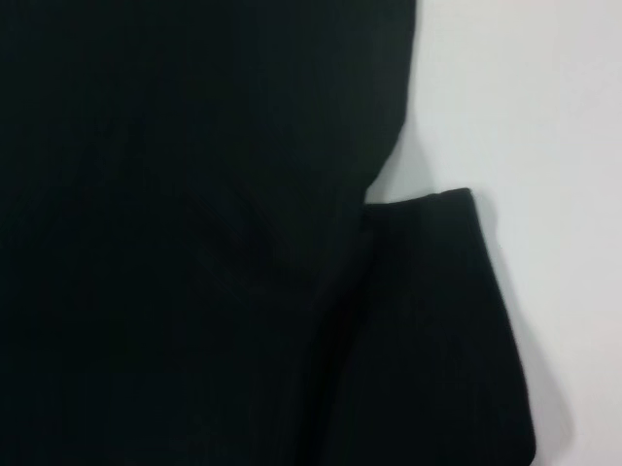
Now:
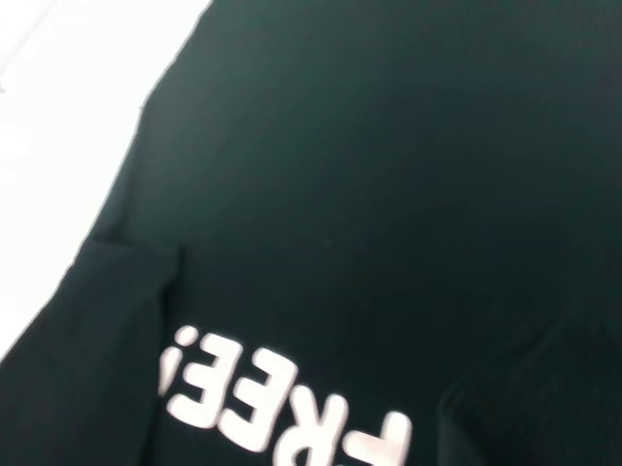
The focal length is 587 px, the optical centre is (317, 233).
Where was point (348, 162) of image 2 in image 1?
out of view
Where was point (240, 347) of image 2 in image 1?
out of view
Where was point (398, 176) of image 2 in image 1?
out of view
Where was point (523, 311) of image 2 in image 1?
[96, 147]
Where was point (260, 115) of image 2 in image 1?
out of view
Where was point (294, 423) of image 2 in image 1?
out of view
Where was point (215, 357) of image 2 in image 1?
out of view
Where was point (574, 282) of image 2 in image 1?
[145, 108]
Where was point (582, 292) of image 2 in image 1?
[151, 116]
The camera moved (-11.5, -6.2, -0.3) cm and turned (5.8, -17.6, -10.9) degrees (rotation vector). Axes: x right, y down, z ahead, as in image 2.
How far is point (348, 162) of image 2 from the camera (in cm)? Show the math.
In image 1: out of view, so can't triangulate
Depth by eye ≈ 41.2 cm
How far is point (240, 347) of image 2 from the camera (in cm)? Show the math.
In image 1: out of view, so can't triangulate
Depth by eye ≈ 36.3 cm
